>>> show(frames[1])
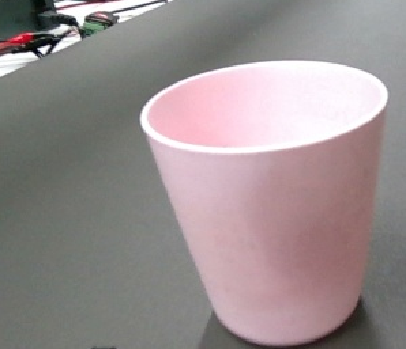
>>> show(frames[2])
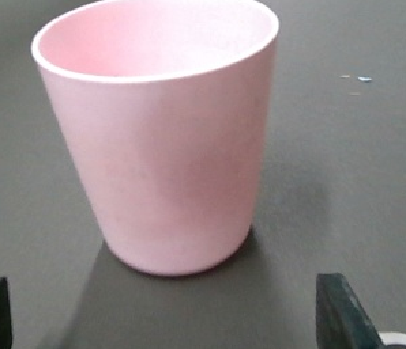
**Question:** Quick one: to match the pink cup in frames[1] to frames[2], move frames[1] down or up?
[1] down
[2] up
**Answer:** [2]

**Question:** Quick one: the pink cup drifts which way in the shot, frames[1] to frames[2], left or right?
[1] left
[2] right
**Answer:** [1]

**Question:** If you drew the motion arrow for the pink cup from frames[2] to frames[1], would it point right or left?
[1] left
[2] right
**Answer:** [2]

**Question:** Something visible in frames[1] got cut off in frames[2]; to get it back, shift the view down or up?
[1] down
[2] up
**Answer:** [2]

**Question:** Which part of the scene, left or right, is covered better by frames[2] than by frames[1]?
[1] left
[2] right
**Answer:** [2]

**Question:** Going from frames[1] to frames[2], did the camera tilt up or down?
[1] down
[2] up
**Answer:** [1]

